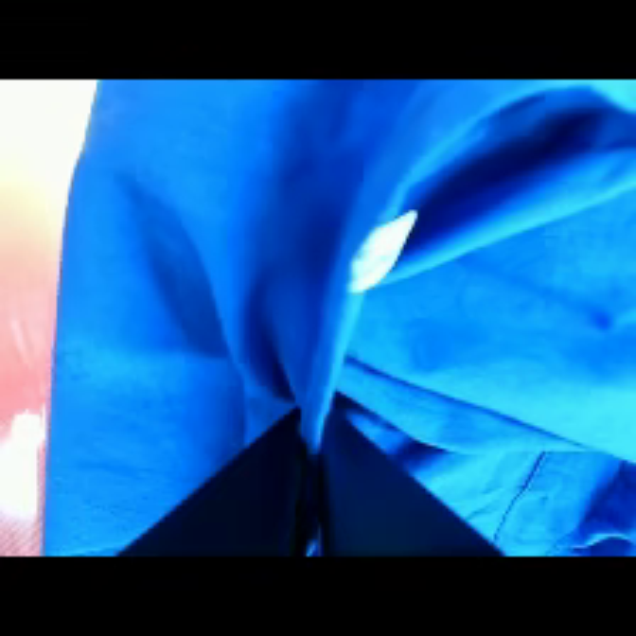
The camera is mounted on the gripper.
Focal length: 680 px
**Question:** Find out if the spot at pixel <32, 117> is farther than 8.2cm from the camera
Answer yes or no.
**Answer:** Yes.

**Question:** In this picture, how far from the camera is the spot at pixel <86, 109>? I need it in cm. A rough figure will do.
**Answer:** Relative to the camera, the spot at pixel <86, 109> sits at a depth of 14cm.

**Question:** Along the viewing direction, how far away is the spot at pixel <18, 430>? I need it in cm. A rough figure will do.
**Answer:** In this image, the depth of the spot at pixel <18, 430> is roughly 18cm.

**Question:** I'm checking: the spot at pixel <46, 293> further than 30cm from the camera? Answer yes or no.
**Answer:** No.

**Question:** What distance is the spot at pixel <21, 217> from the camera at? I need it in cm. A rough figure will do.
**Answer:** The depth of the spot at pixel <21, 217> is 15cm.

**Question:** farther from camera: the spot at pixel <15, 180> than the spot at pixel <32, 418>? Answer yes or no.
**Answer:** No.

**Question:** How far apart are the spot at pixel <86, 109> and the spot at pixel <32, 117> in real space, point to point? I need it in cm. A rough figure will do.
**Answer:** The distance separating the spot at pixel <86, 109> and the spot at pixel <32, 117> is roughly 1cm.

